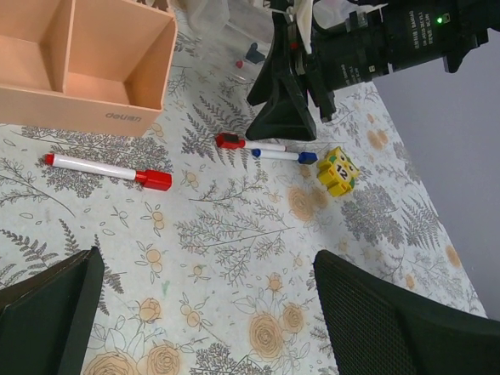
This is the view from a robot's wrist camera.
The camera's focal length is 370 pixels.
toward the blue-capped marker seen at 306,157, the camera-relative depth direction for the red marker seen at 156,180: farther
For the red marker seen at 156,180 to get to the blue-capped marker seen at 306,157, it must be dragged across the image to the right.
